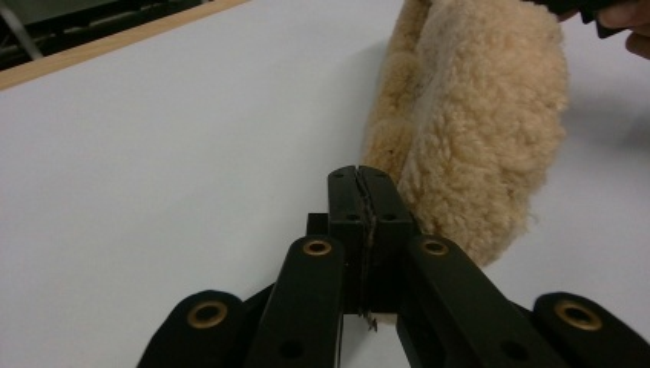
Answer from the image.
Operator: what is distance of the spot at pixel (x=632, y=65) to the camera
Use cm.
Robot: Maybe 32 centimeters.
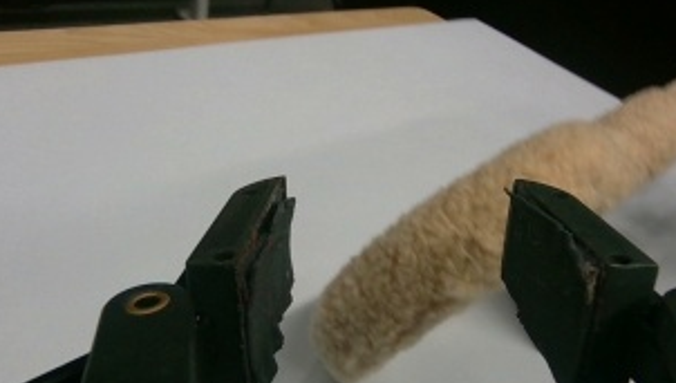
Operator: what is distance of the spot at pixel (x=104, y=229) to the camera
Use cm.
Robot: Maybe 24 centimeters.
